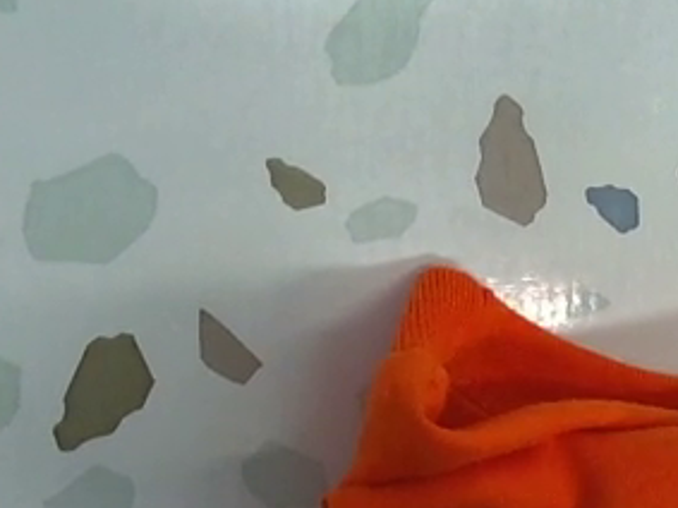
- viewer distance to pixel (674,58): 0.16 m
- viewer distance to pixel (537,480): 0.15 m
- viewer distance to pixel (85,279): 0.14 m
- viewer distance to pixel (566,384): 0.16 m
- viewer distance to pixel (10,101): 0.14 m
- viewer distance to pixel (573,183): 0.16 m
